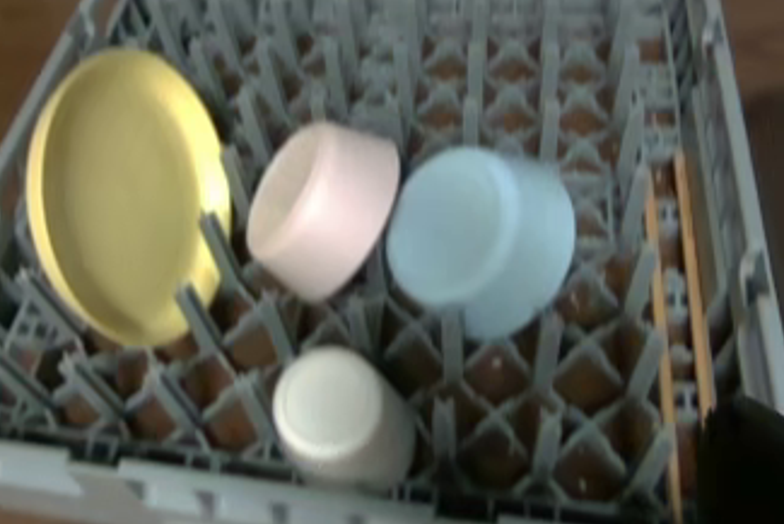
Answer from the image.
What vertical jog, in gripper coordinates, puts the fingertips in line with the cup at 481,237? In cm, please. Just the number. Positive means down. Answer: 15.9
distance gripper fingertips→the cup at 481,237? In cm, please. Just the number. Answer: 35.7
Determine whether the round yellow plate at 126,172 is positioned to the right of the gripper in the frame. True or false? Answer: false
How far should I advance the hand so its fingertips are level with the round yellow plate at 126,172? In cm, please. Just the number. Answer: 37.8
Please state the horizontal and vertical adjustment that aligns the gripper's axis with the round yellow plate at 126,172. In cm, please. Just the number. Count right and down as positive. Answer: (-12.2, 15.5)
